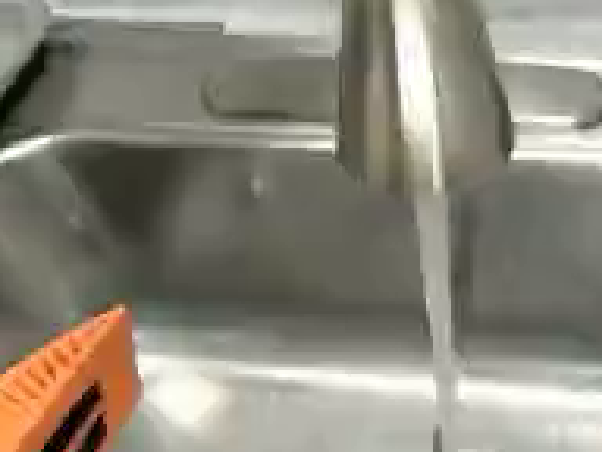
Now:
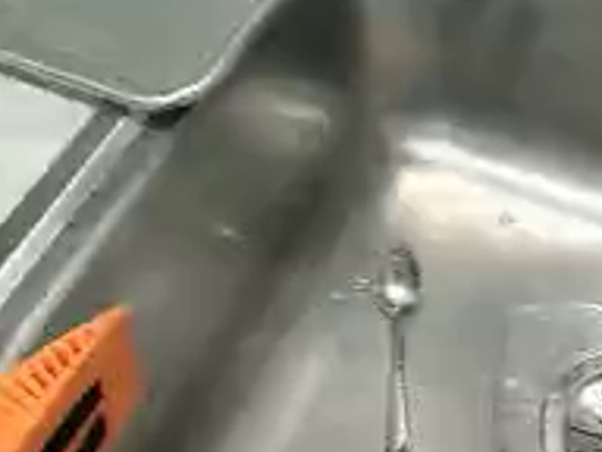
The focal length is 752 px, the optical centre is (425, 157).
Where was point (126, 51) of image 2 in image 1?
out of view
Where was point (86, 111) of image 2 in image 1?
out of view
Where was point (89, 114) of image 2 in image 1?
out of view
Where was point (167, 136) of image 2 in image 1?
out of view
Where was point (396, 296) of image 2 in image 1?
out of view
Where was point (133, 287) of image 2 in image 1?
out of view
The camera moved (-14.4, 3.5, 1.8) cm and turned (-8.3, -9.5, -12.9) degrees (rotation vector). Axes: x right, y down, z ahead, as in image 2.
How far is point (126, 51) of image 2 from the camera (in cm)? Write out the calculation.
Match in image 1: out of view, so can't triangulate
Depth by eye ~ 41.1 cm
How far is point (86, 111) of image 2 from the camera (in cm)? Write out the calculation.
Match in image 1: out of view, so can't triangulate
Depth by eye ~ 39.4 cm
